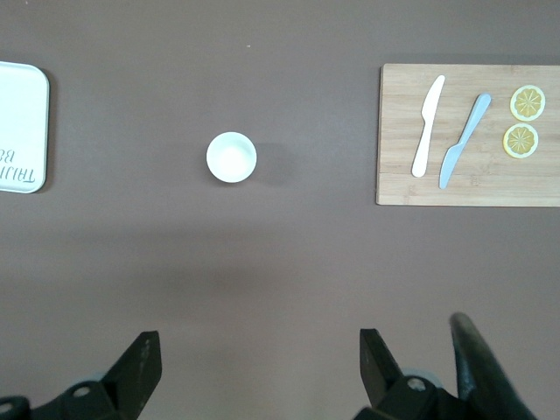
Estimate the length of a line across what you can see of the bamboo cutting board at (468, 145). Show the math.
Actual span ~ 23.7 cm
Edge pixels: (468, 205), (470, 65)
Span in pixels = sqrt((470 - 468)**2 + (205 - 65)**2) = 140 px
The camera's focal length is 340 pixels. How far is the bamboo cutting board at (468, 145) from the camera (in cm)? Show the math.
Distance from the camera = focal length * actual span / span in pixels = 340 * 23.7 / 140 = 57.6 cm
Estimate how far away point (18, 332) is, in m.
0.63
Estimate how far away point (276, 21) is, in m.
0.57
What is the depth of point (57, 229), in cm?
61.0
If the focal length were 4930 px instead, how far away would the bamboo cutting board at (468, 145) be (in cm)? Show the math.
Distance from the camera = focal length * actual span / span in pixels = 4930 * 23.7 / 140 = 834.6 cm
